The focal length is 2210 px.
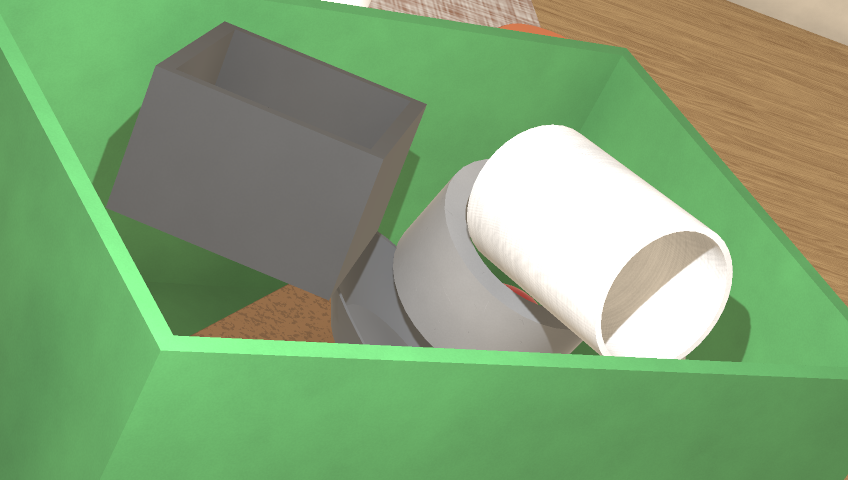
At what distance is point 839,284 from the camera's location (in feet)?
10.500

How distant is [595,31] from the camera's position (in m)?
3.575

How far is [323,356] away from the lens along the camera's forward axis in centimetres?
79.5

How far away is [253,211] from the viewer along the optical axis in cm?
89.5

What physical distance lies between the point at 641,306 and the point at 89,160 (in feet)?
0.866

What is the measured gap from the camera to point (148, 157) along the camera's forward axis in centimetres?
89.6

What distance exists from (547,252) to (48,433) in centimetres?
24.4

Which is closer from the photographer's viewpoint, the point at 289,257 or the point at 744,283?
the point at 289,257

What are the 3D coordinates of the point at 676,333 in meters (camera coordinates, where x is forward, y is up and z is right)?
(0.974, -0.041, 0.111)

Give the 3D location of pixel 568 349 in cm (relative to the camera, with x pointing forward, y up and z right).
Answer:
(104.3, -5.2, 6.8)

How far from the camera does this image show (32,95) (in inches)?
33.66

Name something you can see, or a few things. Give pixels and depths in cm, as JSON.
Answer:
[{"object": "bin", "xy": [265, 157], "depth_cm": 88.9}]

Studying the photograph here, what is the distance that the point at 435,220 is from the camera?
3.379 feet

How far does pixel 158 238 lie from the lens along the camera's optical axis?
42.45 inches

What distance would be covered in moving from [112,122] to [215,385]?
0.270 metres

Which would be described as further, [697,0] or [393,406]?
[697,0]

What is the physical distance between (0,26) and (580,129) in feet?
1.225

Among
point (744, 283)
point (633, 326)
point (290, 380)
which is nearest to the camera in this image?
point (290, 380)
